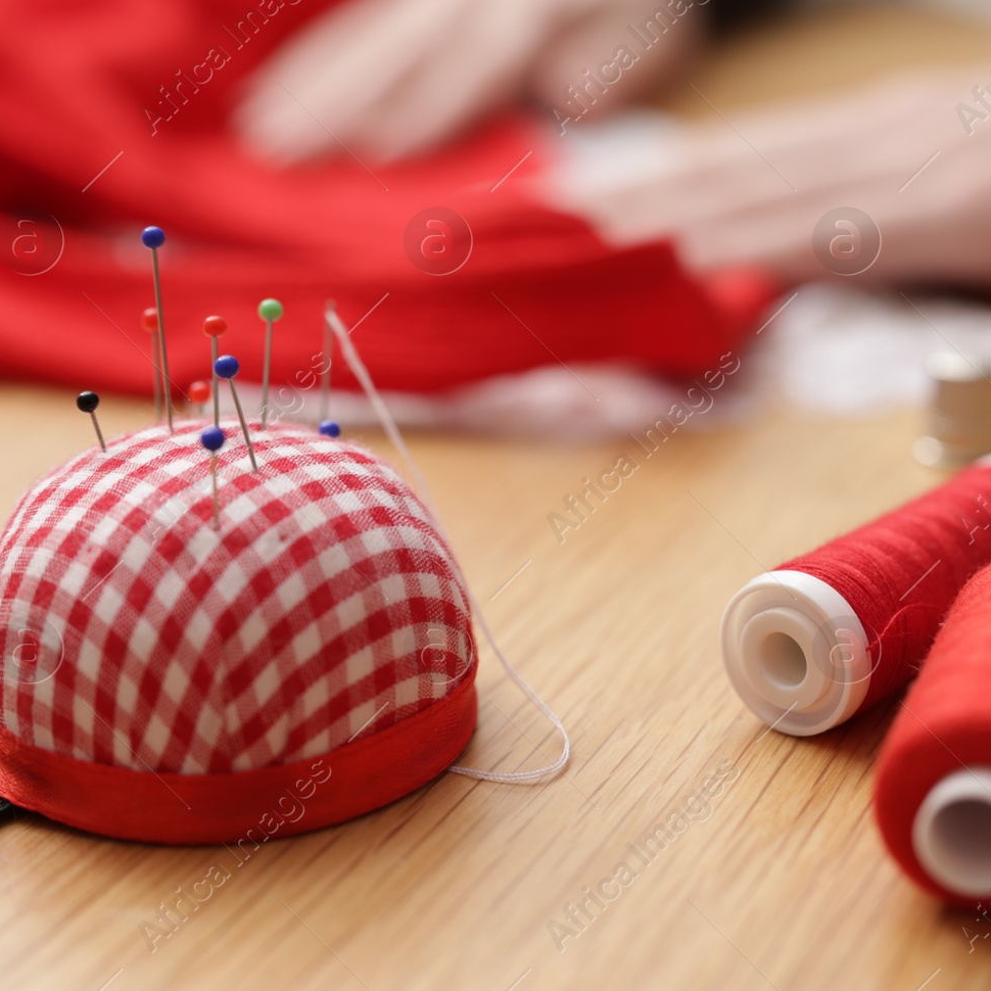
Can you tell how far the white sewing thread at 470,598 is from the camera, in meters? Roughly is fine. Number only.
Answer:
0.31
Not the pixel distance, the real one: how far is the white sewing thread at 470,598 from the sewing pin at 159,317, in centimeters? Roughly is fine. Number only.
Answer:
6
